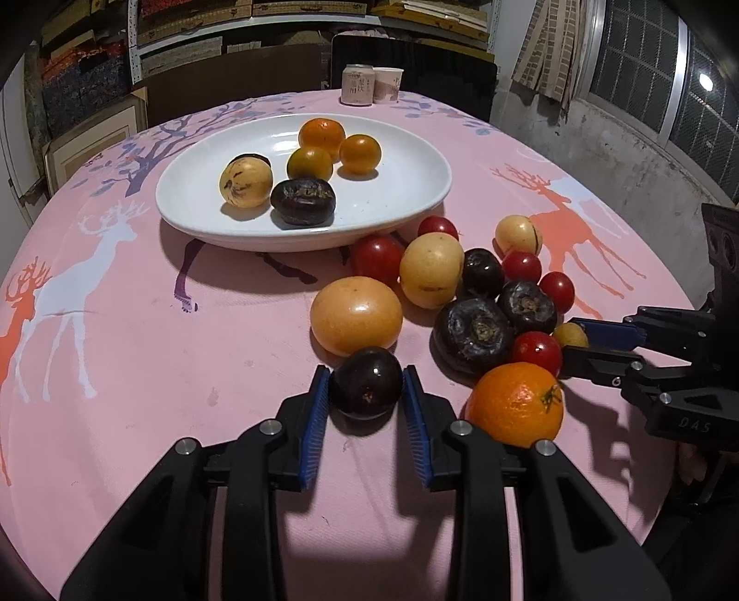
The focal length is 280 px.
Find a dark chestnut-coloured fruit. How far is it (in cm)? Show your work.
Location: (365, 387)
Opposite edges: (341, 412), (394, 357)
Apparent span = sqrt((394 - 341)^2 + (412 - 357)^2) = 76 px
Actual span ≈ 3.1 cm
Distance from the camera = focal length * actual span / apparent span = 280 * 3.1 / 76 = 11.4 cm
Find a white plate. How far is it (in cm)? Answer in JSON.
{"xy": [411, 182], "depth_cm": 23.6}
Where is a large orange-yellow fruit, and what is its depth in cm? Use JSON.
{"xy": [517, 401], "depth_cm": 9.3}
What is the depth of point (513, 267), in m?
0.167
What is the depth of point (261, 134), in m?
0.274
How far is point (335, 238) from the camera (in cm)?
14.9
